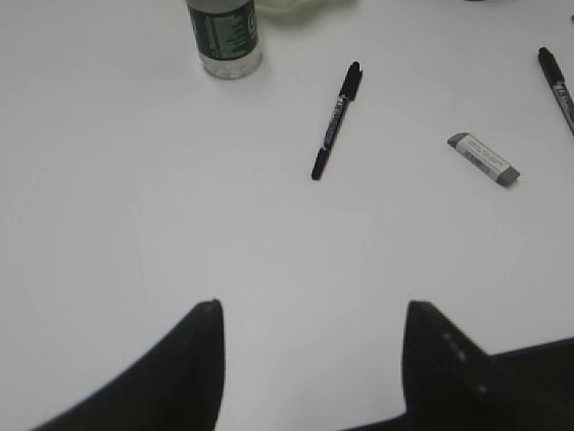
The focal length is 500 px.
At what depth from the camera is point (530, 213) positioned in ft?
1.306

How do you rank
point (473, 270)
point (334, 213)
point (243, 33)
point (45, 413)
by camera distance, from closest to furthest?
point (45, 413) → point (473, 270) → point (334, 213) → point (243, 33)

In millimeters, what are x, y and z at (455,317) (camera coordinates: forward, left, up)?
(357, -119, -72)

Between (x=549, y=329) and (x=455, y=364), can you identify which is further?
(x=549, y=329)

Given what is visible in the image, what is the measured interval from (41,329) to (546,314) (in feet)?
1.175

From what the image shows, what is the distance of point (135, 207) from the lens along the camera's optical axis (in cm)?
41.7

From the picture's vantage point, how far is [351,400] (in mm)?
331

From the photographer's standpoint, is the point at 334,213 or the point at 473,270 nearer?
the point at 473,270

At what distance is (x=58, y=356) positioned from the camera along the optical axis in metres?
0.355

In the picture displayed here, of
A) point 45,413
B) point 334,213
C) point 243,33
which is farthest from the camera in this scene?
point 243,33

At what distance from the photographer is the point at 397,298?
366 mm

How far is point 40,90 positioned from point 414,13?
0.387 meters

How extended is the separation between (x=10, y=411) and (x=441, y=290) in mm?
303

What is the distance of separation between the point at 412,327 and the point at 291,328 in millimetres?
256

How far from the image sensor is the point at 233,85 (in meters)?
0.486

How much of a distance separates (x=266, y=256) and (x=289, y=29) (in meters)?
0.268

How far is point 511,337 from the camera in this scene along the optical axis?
1.142ft

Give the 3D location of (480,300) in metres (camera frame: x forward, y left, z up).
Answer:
(0.362, -0.140, -0.062)

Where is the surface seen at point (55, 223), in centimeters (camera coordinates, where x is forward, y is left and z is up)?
(41.2, 18.5, -0.6)

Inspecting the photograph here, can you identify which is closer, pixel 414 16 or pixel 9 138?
pixel 9 138

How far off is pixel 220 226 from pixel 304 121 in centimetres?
13.1

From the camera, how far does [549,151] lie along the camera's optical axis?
430 mm

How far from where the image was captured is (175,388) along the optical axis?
8.4cm
